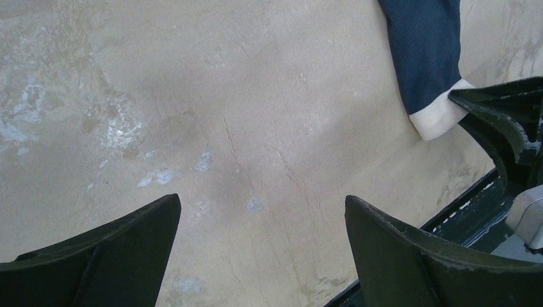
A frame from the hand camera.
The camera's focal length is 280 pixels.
Looking at this frame, should the TCP go left to align with the navy fabric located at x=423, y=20?
nope
Forward distance along the tool axis, fingertips to the navy fabric, in cm? Tell me briefly.
21.2 cm in the pointing direction.
